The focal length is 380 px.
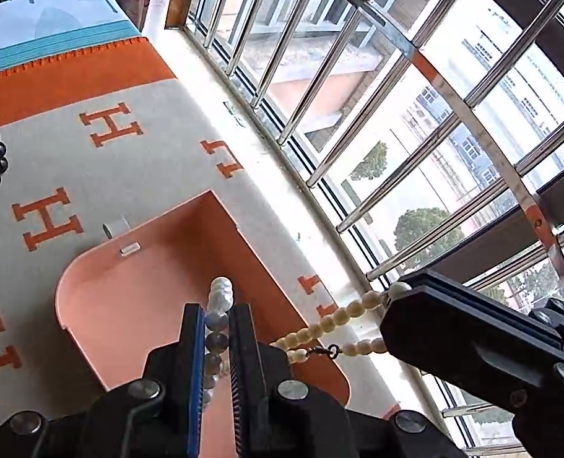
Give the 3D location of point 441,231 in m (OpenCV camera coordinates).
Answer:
(0.267, 0.006, 0.597)

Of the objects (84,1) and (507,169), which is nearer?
(84,1)

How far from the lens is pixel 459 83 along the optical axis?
481 millimetres

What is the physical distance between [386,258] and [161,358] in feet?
2.284

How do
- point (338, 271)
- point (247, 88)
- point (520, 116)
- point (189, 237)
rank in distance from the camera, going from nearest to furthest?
point (189, 237)
point (520, 116)
point (338, 271)
point (247, 88)

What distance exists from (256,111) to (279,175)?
0.170 metres

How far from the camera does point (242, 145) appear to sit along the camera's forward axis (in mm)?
824

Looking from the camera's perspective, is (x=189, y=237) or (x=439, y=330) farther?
(x=189, y=237)

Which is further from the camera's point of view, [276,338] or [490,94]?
[490,94]

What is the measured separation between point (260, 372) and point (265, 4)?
32.00 inches

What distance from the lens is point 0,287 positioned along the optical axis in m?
0.211

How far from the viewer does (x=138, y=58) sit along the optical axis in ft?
1.162

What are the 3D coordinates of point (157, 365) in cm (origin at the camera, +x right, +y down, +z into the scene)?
(-3.0, 3.5, 8.8)

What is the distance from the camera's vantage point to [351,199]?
2.506 ft

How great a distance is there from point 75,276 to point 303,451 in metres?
0.196

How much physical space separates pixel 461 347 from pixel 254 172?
0.746 meters

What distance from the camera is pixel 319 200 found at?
2.640 feet

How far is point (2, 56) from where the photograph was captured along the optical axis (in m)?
0.292

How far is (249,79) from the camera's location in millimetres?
878

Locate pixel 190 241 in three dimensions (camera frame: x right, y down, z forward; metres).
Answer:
(-0.069, 0.010, 0.284)

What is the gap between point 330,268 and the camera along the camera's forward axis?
0.767 metres

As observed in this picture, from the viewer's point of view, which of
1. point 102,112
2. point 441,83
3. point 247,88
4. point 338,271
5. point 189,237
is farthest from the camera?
point 247,88

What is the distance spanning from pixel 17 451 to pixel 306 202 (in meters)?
0.781
